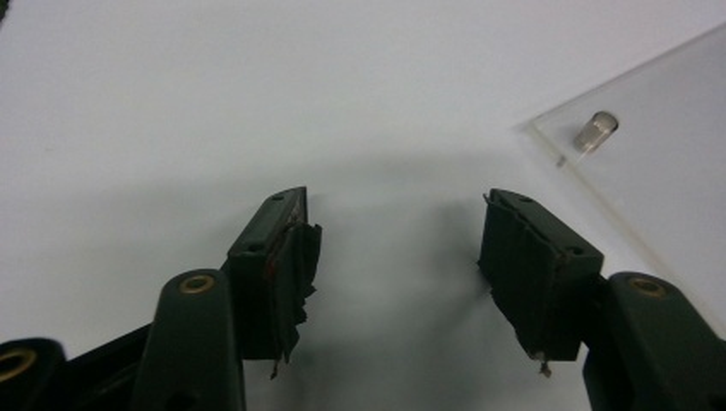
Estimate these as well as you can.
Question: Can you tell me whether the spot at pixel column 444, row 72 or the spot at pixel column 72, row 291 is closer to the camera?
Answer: It's the spot at pixel column 72, row 291.

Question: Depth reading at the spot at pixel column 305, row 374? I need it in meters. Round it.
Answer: About 0.13 metres.

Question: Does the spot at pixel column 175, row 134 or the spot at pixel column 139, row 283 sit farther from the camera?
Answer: The spot at pixel column 175, row 134.

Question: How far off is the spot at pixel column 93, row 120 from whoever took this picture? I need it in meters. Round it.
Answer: I'd estimate 0.16 metres.

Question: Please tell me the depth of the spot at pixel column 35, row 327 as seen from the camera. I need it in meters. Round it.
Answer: Depth: 0.13 metres.

